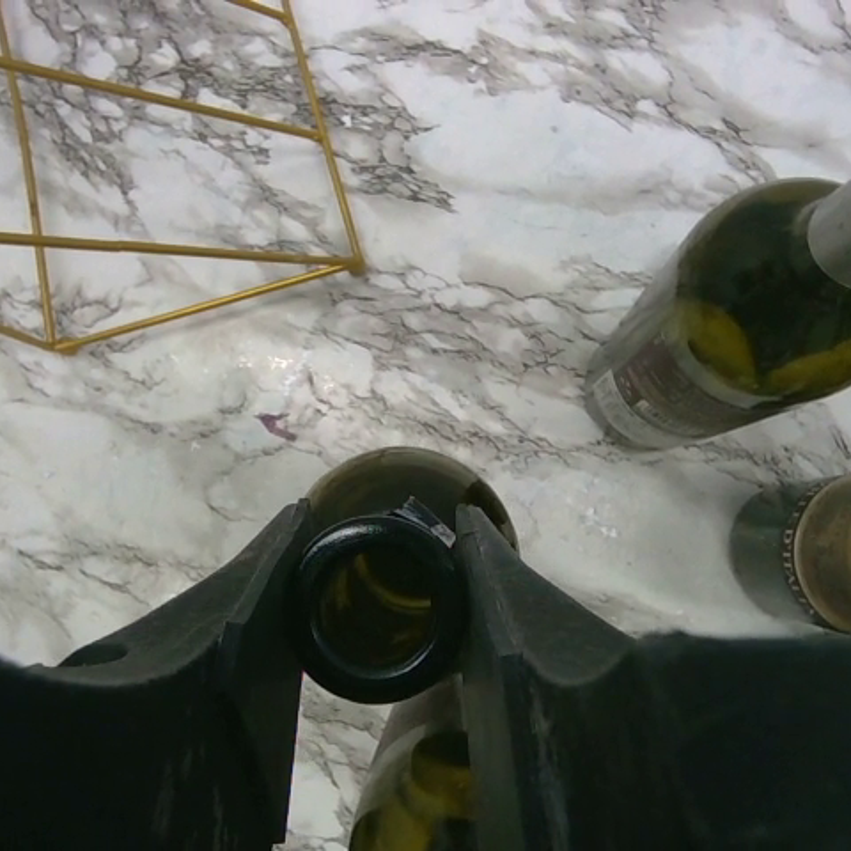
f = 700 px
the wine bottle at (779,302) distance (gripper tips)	14 cm
